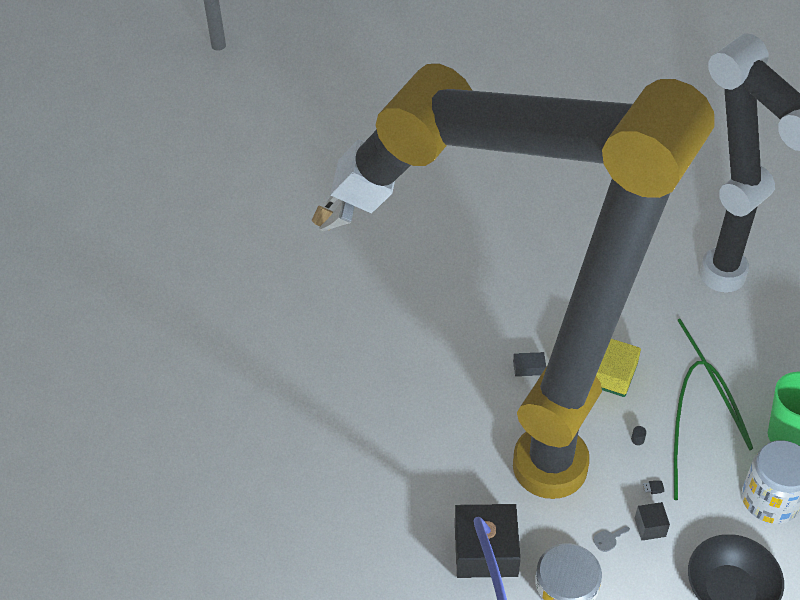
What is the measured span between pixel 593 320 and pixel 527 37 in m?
1.07

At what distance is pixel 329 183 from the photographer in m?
2.11

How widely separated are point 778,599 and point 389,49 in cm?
125.0

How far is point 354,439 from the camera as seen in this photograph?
178.3 centimetres

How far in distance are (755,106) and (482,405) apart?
0.57 metres

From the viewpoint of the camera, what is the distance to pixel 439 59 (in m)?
2.31

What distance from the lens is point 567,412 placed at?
1571 mm

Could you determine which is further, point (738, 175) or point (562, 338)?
point (738, 175)

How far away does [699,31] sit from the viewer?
2.35 metres

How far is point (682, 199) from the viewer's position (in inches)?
81.65

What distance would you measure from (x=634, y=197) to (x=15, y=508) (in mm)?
991

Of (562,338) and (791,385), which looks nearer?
(562,338)

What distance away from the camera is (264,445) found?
177.9 cm

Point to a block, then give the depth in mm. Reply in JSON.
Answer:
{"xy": [652, 521], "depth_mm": 1652}

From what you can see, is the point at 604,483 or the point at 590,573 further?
the point at 604,483

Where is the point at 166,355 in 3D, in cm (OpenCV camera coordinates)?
(-35.7, 8.5, 188.4)

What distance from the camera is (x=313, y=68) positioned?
2.30m

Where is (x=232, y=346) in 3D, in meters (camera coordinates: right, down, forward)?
(-0.257, 0.071, 1.893)
